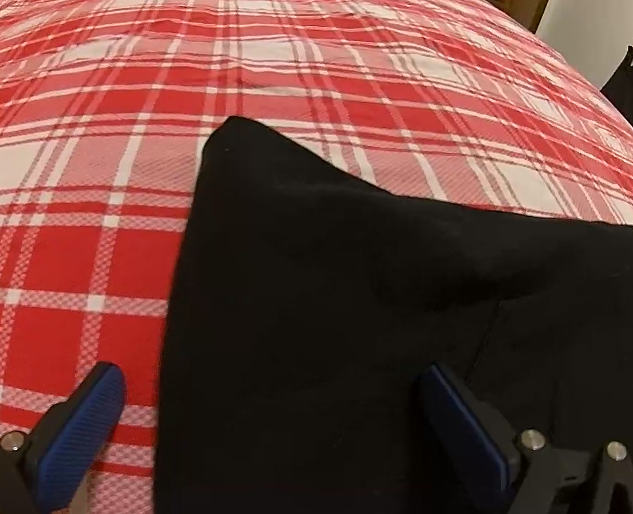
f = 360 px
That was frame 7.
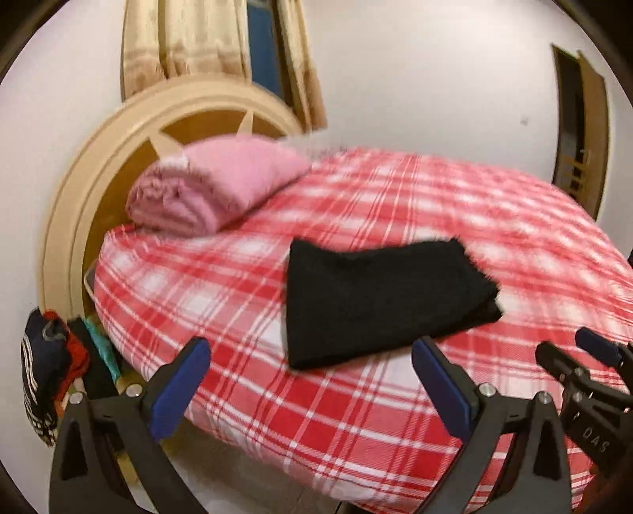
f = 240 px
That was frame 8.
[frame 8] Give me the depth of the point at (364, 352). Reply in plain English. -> About 262 mm from the camera.
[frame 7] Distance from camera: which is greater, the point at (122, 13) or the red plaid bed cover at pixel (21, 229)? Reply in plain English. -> The point at (122, 13), I'd say.
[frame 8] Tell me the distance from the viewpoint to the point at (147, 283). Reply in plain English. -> 437 mm or so.
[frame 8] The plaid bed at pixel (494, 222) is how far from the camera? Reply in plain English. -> 526 mm.
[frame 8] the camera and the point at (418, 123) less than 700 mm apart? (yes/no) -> No.
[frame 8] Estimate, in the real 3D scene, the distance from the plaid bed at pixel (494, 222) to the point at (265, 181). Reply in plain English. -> Around 660 mm.
